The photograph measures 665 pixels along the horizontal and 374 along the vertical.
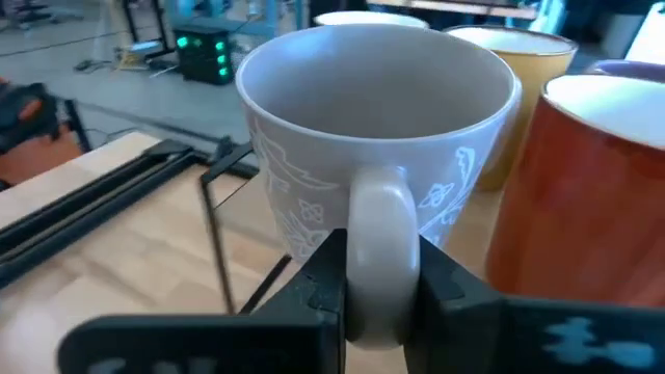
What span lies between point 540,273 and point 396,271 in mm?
138

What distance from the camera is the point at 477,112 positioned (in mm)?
141

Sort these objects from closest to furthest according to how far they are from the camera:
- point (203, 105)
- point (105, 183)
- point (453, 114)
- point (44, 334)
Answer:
point (453, 114) → point (44, 334) → point (105, 183) → point (203, 105)

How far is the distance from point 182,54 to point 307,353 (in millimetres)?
3726

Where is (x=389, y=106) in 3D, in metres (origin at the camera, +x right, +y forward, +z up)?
(0.030, 0.176, 0.042)

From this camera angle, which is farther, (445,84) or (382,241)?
(445,84)

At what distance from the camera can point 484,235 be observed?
239 millimetres

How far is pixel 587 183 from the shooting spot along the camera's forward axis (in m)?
0.142

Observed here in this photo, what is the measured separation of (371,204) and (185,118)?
282.5cm

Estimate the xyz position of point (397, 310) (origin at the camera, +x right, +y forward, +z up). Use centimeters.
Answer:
(1.4, 7.3, -2.7)

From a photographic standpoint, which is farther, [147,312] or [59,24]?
[59,24]

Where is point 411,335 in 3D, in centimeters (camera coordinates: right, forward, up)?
(1.8, 7.7, -3.4)

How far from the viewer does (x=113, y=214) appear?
46.7cm

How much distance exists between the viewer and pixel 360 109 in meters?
0.180

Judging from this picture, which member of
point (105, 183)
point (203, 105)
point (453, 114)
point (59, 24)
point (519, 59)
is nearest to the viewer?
point (453, 114)

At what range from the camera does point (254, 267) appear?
1.320 feet

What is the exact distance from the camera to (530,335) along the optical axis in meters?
0.036

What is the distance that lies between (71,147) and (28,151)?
0.218 metres

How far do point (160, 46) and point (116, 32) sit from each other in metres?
0.838

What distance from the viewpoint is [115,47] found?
3.677 m

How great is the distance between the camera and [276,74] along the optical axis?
15.3 cm

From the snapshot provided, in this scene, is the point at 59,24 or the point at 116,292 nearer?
the point at 116,292

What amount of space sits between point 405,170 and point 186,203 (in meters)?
0.466
